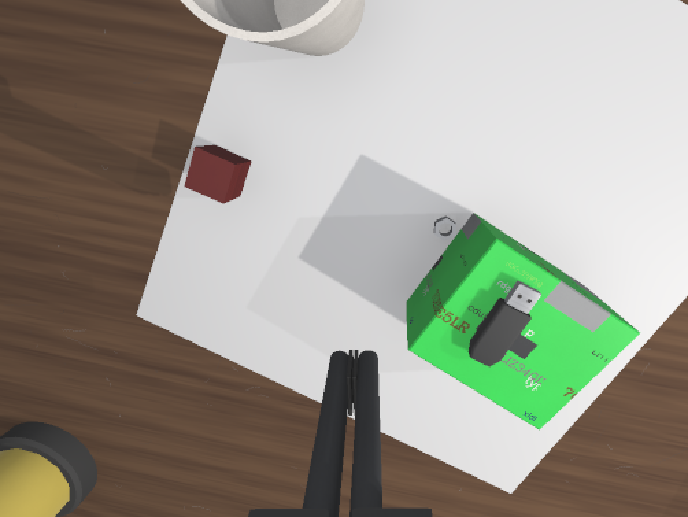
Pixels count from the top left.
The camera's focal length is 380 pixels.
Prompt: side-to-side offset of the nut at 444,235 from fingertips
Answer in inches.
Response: Right 2.1 inches.

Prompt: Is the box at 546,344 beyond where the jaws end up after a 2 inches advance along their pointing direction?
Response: No.

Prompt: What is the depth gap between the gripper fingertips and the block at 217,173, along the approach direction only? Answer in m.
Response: About 0.086 metres.

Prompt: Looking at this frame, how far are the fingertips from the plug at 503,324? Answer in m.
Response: About 0.078 metres.

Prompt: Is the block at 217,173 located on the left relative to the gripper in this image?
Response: Yes.

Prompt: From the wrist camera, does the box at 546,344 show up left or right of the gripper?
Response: Right.

